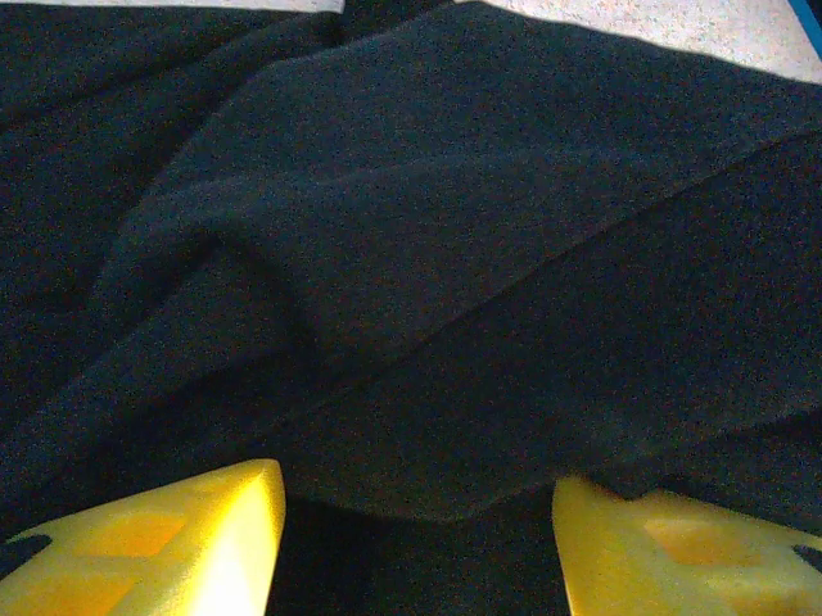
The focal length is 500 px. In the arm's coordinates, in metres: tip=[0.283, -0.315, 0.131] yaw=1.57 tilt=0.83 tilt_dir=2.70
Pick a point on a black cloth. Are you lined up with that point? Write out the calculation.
Black cloth: at (446, 259)
Going straight down, the gripper lands at: (417, 490)
Gap right in the picture ≈ -0.007 m, after correcting for the viewing angle (in raw pixels, the point is right of the landing spot)
Gap up in the picture ≈ 0.036 m
Picture right, in the arm's axes = (cos(yaw), sin(yaw)) = (cos(1.57), sin(1.57)) = (0.001, 1.000)
Picture up, in the arm's axes = (-sin(yaw), cos(yaw)) = (-1.000, 0.001)
Move = gap right × picture right + gap up × picture up = -0.007 × (0.001, 1.000) + 0.036 × (-1.000, 0.001) = (-0.036, -0.007) m
Target = tip + move = (0.283, -0.315) + (-0.036, -0.007) = (0.247, -0.322) m
Length of the move = √((-0.036)² + (-0.007)²) = 0.037 m
Lined up (within 0.02 m)? 0.037 ≥ 0.02, so no
